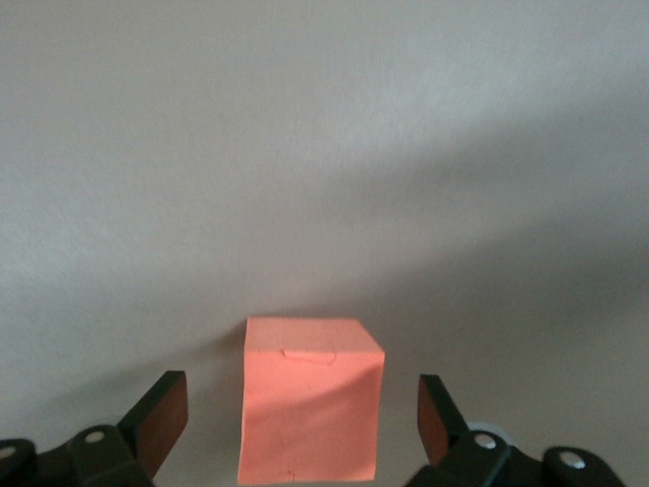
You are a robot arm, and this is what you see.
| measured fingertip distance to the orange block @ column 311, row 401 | 0.4 cm. |
